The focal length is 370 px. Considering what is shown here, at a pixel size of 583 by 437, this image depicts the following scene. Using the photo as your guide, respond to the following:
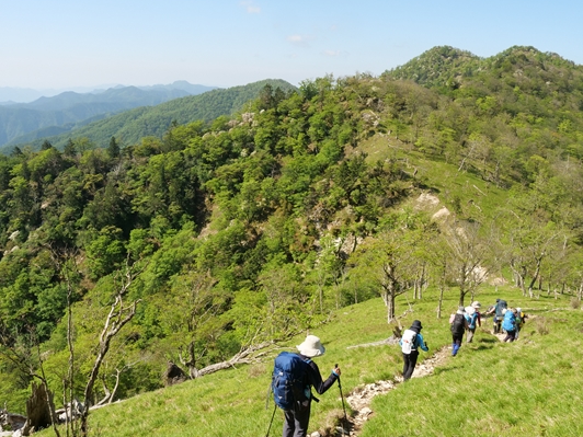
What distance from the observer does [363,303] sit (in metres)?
47.5

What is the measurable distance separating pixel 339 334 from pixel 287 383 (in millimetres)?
26096

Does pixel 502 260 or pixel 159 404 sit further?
pixel 502 260

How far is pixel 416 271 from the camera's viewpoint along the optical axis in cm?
3616

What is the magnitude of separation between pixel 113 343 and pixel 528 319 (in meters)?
32.9

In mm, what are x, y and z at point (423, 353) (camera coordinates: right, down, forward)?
(5649, 5768, 15975)

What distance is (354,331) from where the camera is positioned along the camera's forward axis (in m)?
31.3

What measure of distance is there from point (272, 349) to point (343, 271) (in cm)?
4677

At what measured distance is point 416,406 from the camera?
930cm

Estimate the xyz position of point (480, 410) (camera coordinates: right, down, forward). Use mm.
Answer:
(4310, 4373, 8590)

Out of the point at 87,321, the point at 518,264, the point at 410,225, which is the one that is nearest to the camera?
the point at 87,321

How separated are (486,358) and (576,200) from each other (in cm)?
8276

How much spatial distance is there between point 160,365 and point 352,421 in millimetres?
34437

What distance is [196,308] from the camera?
3291cm

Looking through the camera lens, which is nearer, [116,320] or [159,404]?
[116,320]

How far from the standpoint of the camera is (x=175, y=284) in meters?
64.8

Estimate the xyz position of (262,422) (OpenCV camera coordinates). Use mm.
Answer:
(-754, 5277, 9679)

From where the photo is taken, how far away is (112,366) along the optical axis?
31314 millimetres

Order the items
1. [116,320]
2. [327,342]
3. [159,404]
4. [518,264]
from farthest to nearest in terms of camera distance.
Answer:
1. [518,264]
2. [327,342]
3. [159,404]
4. [116,320]

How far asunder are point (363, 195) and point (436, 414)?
72239 millimetres

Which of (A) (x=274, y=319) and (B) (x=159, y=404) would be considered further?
(A) (x=274, y=319)

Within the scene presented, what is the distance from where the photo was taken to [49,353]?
61.2m

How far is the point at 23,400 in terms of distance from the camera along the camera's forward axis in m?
40.1
